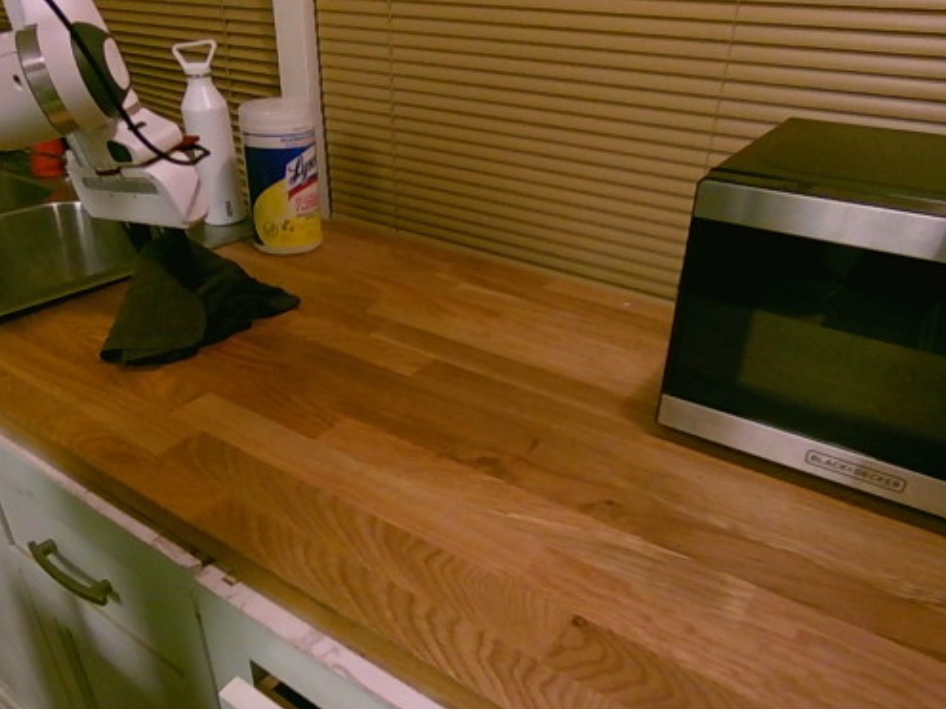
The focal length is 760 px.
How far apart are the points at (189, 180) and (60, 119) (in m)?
0.143
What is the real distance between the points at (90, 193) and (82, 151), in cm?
10.1
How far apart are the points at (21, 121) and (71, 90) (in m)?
0.055
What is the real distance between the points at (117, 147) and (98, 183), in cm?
11.6
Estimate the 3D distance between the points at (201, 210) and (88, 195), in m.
0.173
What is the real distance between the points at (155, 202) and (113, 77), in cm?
15.0
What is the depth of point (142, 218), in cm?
85.6
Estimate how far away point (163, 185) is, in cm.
78.6
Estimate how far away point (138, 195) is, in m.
0.832
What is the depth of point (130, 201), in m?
0.848
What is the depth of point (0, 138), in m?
0.691
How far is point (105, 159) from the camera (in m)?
0.791
